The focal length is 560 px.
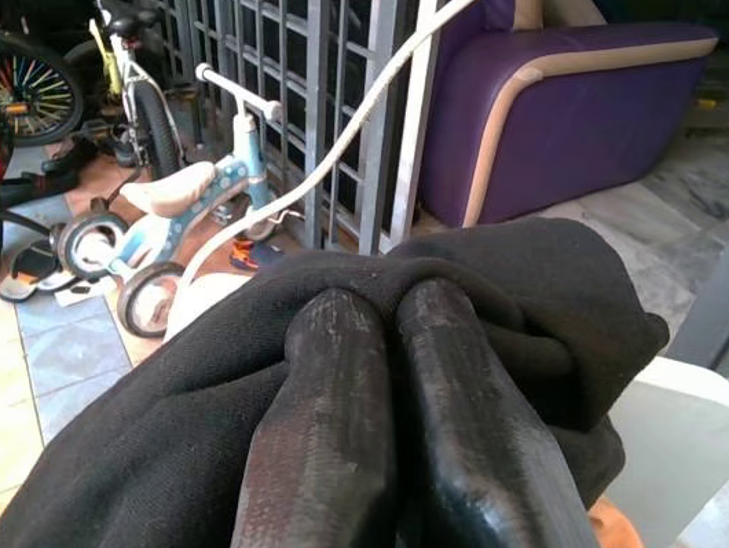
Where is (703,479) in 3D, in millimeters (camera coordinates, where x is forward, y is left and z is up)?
(352, -208, -126)

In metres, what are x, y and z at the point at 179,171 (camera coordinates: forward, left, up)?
(1.200, 0.407, 0.225)

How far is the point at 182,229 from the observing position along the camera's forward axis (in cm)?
119.3

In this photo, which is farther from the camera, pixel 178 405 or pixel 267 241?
pixel 267 241

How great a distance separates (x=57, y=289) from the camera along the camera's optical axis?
48.43 inches

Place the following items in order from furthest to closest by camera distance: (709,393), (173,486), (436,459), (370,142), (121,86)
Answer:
(121,86), (370,142), (709,393), (173,486), (436,459)

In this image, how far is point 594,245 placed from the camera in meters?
0.154

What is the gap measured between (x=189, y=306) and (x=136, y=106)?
4.021ft

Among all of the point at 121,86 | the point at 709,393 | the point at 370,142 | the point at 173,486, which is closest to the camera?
the point at 173,486

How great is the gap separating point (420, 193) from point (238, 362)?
1425 mm

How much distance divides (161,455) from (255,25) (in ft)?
4.678

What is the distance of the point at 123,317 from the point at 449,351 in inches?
43.40

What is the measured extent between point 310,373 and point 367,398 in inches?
0.40

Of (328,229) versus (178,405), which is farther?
(328,229)

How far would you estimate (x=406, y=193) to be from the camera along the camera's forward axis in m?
1.252

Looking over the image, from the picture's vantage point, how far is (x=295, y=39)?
1232 mm

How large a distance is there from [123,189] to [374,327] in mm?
1161

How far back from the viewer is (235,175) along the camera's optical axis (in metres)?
1.260

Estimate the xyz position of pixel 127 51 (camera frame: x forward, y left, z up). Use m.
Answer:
(1.416, 0.621, 0.581)

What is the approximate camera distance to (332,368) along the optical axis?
7.2 cm

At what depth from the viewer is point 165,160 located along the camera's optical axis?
128.8 cm

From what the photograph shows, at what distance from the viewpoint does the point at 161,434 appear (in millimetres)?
90

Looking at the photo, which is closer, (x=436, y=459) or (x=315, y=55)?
(x=436, y=459)
